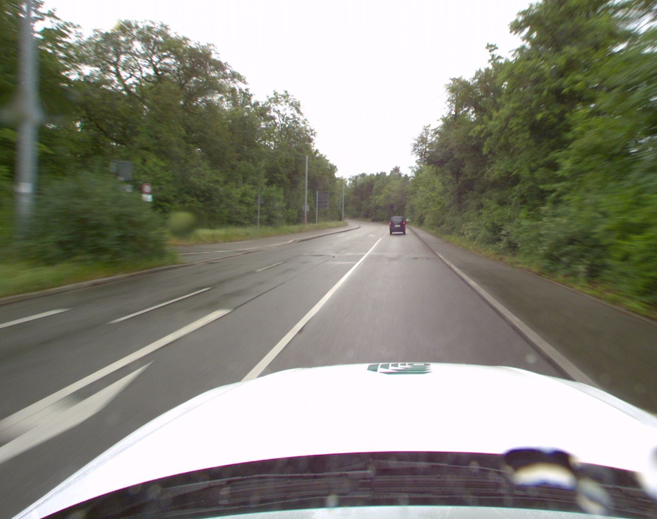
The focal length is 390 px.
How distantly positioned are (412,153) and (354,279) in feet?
79.6

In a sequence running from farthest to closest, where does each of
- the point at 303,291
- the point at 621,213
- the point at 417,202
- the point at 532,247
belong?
the point at 417,202 → the point at 532,247 → the point at 303,291 → the point at 621,213

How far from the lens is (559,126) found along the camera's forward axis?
1210cm

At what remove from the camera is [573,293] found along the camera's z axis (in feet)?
22.6

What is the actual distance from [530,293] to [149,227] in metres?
10.9

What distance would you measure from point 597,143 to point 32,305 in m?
13.5

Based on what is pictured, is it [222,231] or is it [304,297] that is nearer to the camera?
[304,297]

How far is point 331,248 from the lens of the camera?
856 inches

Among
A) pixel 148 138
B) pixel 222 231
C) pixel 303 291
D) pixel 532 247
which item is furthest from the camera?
pixel 148 138

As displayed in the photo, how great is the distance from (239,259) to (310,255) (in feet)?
11.1

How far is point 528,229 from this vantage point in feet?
36.9

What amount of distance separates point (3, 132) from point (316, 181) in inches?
2095

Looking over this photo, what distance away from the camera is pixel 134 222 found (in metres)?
12.4

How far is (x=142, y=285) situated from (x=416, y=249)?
13196mm

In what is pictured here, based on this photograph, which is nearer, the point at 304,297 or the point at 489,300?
the point at 489,300

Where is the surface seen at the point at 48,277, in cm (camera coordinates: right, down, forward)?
(-609, 32, 991)

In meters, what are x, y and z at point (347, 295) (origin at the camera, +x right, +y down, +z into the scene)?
(0.44, 0.73, 8.30)

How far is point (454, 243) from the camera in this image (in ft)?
70.7

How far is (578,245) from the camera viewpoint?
25.8 ft

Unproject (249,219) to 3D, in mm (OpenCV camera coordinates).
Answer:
(-6008, -3204, 31898)

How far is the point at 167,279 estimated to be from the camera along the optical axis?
1126 cm

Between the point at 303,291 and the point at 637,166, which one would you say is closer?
the point at 637,166

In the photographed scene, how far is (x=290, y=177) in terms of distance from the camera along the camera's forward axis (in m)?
49.9
